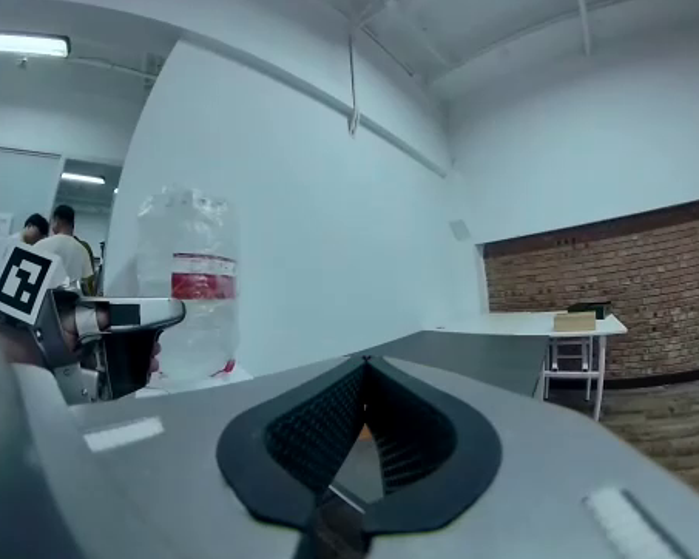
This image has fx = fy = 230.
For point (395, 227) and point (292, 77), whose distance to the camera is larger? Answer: Point (395, 227) is further away.
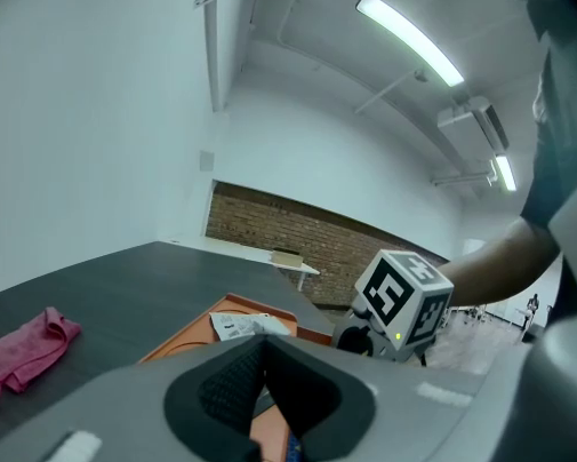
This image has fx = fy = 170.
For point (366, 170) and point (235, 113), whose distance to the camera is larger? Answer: Point (366, 170) is further away.
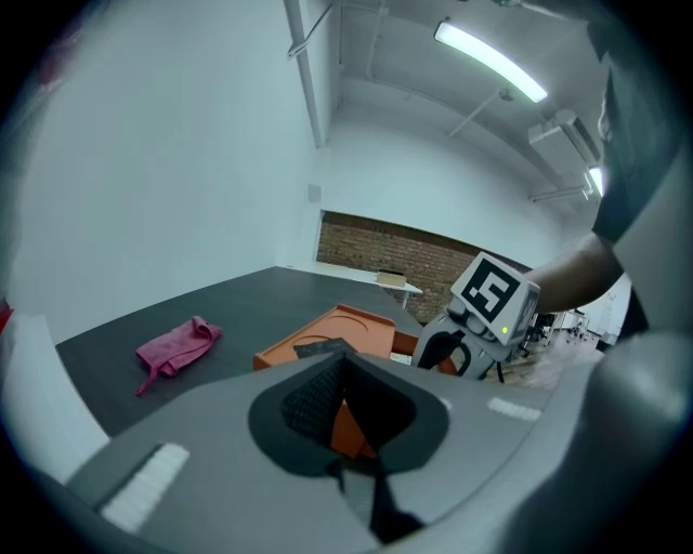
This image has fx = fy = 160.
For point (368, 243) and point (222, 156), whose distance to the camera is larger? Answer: Point (368, 243) is further away.
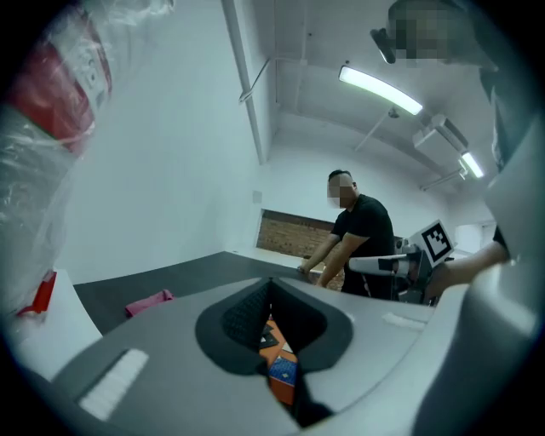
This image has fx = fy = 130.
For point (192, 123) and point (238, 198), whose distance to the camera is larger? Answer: Point (238, 198) is further away.
